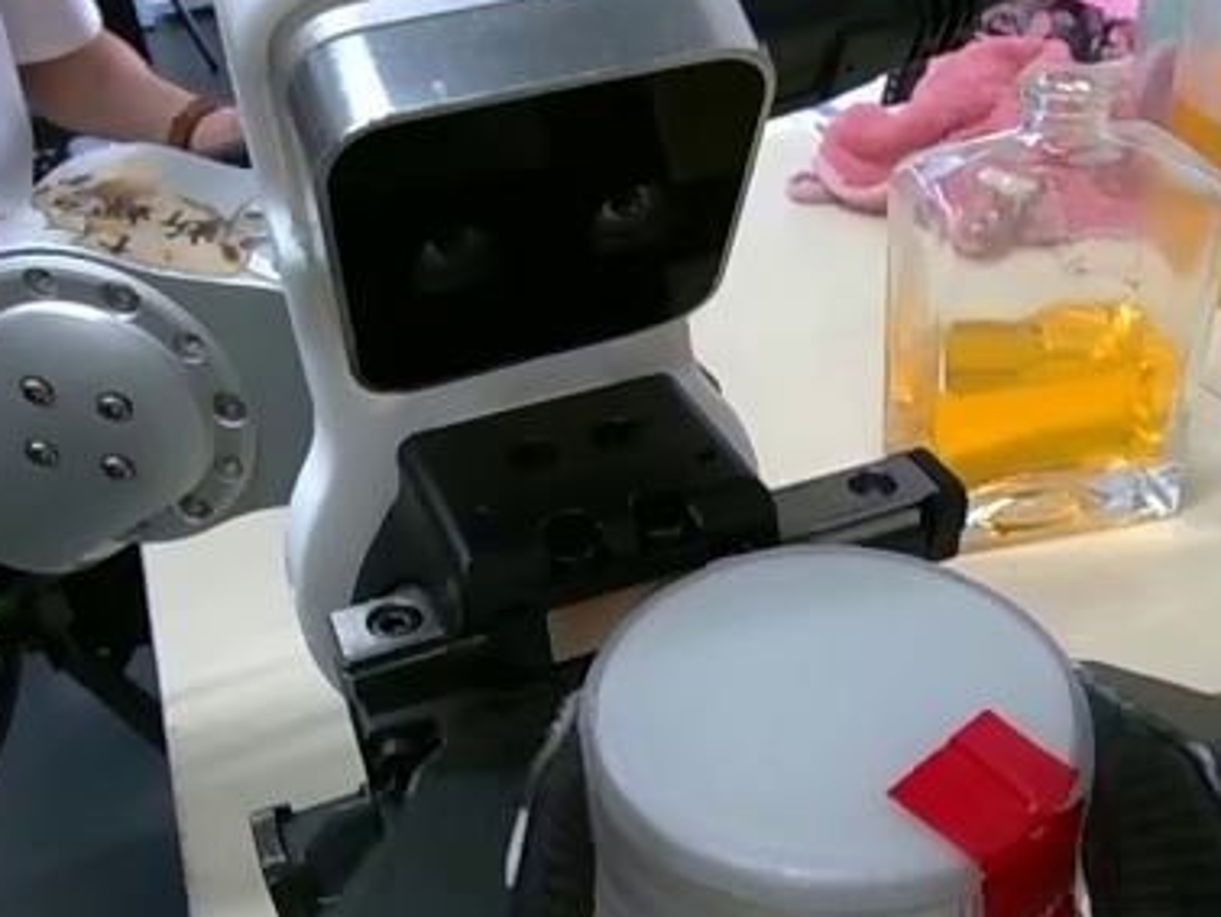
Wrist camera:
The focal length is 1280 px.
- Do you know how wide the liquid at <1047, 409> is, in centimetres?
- around 9.3 cm
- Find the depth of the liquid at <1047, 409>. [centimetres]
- around 40.3 cm
